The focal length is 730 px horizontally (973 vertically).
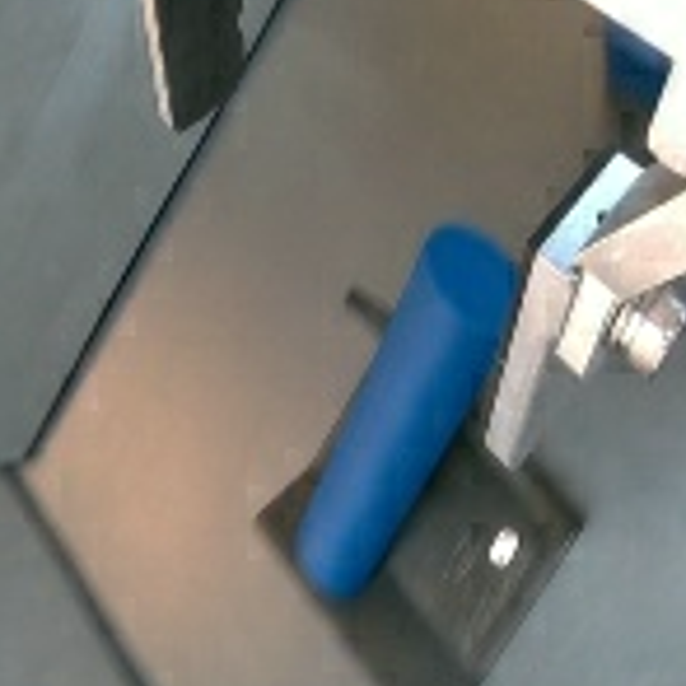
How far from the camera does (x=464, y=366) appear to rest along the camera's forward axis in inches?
10.26

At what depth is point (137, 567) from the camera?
0.434 meters

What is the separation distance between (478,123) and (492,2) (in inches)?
1.92

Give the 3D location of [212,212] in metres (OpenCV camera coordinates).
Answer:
(-0.079, -0.059, 0.437)

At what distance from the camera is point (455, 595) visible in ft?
1.176

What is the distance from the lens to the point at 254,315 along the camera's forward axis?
0.420 m

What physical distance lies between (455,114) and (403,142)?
1.14 inches

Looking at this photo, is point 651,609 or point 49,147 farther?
point 49,147

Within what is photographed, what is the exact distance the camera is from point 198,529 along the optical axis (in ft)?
1.384

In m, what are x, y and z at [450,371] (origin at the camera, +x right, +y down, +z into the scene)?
(0.038, 0.008, 0.263)

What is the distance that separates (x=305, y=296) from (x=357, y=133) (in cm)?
7.4

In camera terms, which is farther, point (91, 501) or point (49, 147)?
point (91, 501)

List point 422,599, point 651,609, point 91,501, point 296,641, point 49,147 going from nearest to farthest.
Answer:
1. point 651,609
2. point 422,599
3. point 296,641
4. point 49,147
5. point 91,501

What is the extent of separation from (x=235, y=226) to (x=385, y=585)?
17.9cm

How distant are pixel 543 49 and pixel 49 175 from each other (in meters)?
0.281

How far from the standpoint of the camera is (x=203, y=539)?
1.379 ft

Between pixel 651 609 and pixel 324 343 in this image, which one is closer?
pixel 651 609

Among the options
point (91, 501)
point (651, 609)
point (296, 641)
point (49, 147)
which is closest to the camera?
point (651, 609)

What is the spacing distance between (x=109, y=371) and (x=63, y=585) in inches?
4.14

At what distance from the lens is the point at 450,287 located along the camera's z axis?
0.255m

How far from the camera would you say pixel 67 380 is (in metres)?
0.466

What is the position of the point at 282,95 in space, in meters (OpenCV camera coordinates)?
(-0.036, -0.108, 0.427)

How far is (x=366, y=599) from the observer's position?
1.174 feet
